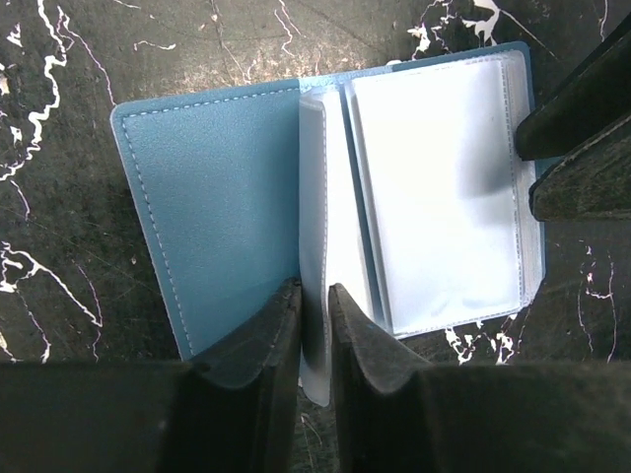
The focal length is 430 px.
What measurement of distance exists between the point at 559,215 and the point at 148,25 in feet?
0.466

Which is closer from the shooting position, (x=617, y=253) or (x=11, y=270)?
(x=11, y=270)

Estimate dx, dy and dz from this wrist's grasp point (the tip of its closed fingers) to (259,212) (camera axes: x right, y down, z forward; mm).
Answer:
(-17, -27, -15)

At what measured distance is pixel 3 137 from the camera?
0.447ft

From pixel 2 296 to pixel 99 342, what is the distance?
0.035 meters

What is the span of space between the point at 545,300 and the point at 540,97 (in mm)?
92

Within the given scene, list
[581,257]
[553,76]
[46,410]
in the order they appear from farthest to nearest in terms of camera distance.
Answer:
[581,257], [553,76], [46,410]

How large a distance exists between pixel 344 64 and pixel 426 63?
0.029m

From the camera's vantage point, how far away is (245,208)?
0.132 meters

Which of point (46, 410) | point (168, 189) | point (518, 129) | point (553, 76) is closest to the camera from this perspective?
point (46, 410)

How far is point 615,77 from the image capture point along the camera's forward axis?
0.127m

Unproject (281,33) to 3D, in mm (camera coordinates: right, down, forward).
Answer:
(-12, -72, 150)

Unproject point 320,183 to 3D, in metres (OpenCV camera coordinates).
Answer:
(0.002, -0.016, 0.129)

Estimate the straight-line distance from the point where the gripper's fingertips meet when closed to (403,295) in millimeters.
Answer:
32

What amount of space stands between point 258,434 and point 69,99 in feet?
0.432

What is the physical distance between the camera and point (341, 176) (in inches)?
5.35

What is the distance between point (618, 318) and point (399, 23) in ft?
0.594

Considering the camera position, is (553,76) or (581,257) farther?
(581,257)

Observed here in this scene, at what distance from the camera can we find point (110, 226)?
0.488 feet

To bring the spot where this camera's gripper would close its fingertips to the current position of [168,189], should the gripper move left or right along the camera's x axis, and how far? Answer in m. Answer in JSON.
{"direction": "left", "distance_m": 0.042}

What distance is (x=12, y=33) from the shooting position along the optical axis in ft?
0.433

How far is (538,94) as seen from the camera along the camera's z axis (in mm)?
178

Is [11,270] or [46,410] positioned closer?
[46,410]

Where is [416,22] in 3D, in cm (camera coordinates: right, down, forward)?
(3.8, -8.1, 16.0)

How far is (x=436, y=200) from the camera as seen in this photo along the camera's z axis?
0.479 ft

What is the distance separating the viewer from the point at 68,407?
3.2 cm

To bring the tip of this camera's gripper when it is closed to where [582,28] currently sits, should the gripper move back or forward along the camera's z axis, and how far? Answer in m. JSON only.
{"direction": "forward", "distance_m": 0.028}
